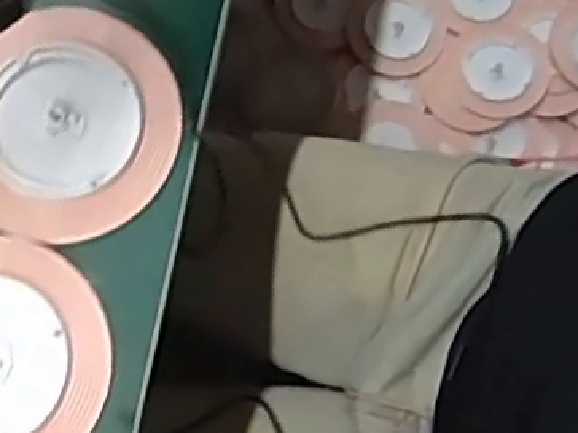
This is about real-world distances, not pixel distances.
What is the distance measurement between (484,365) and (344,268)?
0.107 meters

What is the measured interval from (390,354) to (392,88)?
0.471 metres

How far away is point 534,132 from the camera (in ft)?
3.217

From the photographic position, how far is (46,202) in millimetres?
388

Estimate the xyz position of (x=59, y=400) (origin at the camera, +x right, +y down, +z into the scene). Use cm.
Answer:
(-9.2, 7.4, 37.5)

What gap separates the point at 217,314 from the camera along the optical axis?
0.637 metres

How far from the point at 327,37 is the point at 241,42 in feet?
0.304

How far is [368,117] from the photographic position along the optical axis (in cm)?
98.0

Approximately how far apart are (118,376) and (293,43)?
64.5 centimetres

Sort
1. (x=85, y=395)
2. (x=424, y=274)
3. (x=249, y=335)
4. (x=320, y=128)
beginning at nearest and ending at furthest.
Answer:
(x=85, y=395) → (x=424, y=274) → (x=249, y=335) → (x=320, y=128)

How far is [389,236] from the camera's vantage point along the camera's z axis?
1.889 ft

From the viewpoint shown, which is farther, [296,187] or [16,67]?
[296,187]

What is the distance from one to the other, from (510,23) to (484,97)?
0.282 ft

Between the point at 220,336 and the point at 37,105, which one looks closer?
the point at 37,105

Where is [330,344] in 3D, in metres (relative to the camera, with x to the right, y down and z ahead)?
(0.025, 0.080, 0.601)

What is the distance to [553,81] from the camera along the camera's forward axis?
38.32 inches

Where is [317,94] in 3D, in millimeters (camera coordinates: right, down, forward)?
(29, -125, 975)

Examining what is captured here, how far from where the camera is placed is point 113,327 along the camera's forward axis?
38.7cm

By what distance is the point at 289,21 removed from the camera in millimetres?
981

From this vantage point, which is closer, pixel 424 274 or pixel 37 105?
pixel 37 105

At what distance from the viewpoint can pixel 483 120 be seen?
3.213 feet

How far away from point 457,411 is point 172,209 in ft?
0.676

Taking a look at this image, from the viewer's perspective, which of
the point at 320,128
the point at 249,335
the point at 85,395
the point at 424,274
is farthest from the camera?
the point at 320,128
